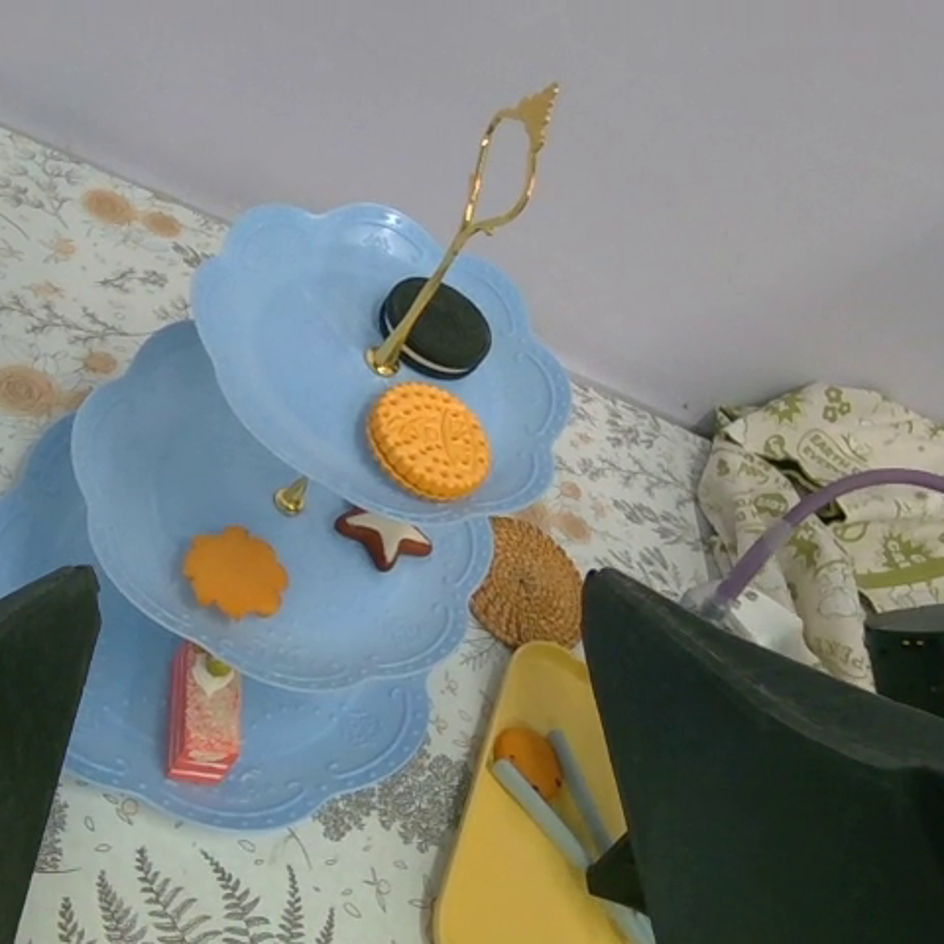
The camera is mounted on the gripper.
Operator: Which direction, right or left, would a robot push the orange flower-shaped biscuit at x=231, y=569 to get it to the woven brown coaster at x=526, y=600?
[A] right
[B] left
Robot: A
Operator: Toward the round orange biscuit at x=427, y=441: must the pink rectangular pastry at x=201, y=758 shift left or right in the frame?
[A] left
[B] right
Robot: B
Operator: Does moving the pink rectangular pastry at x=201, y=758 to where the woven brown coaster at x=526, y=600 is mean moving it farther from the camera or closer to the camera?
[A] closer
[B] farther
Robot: B
